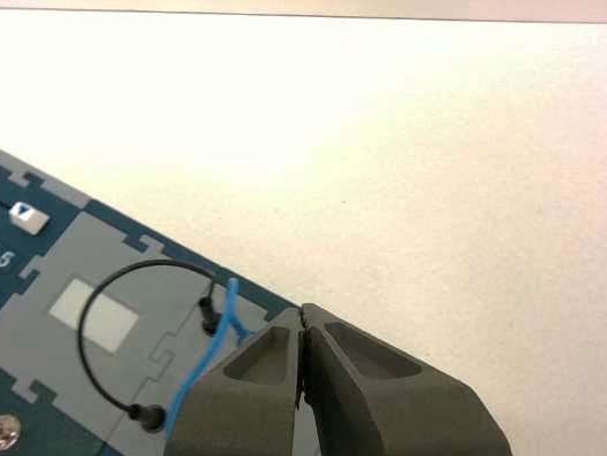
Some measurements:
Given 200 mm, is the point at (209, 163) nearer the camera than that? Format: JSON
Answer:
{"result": false}
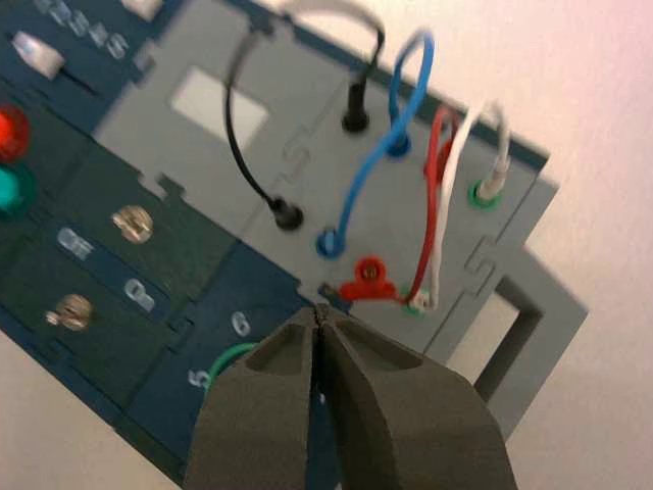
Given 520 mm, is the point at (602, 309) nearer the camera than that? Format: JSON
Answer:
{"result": true}
